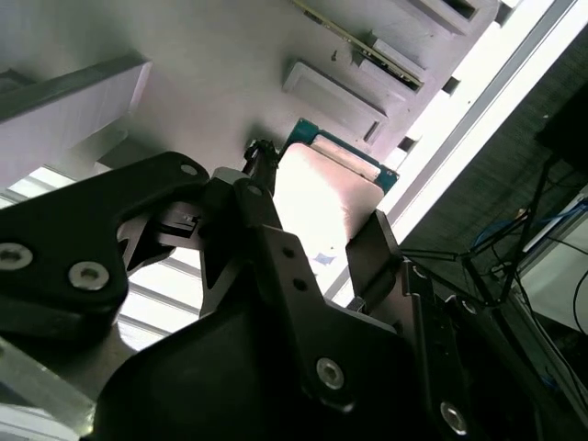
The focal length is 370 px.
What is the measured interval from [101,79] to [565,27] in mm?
227

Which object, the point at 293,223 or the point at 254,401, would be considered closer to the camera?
the point at 254,401

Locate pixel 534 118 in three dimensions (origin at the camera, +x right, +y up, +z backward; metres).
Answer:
(0.687, 0.284, -1.025)

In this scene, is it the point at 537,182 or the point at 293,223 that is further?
the point at 537,182

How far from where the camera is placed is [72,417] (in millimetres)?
58

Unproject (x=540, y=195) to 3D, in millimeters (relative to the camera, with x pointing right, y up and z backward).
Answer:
(722, 65, -1050)

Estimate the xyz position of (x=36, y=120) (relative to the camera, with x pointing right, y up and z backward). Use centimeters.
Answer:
(-8.5, 3.2, -12.0)

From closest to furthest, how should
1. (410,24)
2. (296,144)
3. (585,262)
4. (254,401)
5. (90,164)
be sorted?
(254,401)
(296,144)
(410,24)
(90,164)
(585,262)

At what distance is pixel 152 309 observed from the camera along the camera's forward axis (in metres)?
0.304

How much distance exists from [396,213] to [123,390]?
0.218 metres

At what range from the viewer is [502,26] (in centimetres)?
18.6

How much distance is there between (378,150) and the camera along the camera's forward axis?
0.707 feet

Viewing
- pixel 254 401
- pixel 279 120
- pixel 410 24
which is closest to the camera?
pixel 254 401

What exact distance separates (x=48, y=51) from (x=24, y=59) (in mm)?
15

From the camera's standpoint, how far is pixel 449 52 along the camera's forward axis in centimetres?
18.6

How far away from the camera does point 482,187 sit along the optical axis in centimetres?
114.9

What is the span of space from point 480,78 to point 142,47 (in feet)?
0.605

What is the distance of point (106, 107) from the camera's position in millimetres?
172

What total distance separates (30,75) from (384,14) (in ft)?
0.639

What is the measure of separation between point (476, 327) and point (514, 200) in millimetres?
1259

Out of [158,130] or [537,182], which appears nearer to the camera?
[158,130]

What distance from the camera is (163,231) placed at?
102mm

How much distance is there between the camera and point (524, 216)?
1058 millimetres
